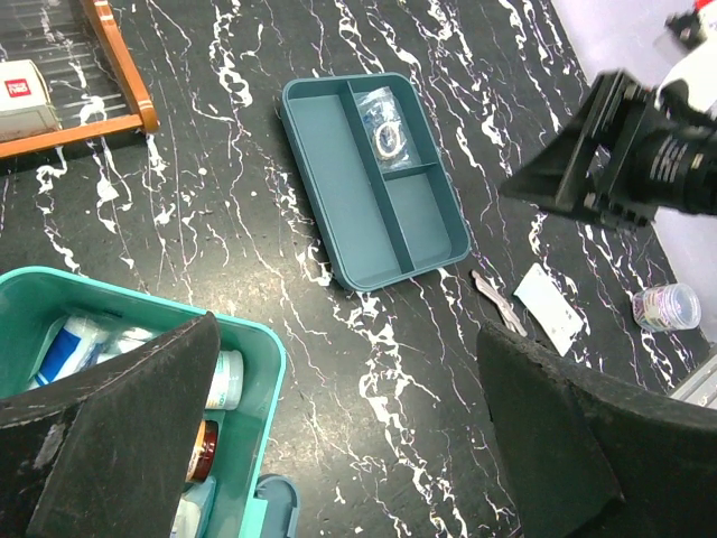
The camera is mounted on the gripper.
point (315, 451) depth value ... 382 mm
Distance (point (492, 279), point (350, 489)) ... 272 mm
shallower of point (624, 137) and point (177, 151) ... Point (624, 137)
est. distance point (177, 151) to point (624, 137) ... 358 mm
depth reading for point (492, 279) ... 504 mm
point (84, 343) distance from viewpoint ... 293 mm
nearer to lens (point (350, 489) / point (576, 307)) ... Point (350, 489)
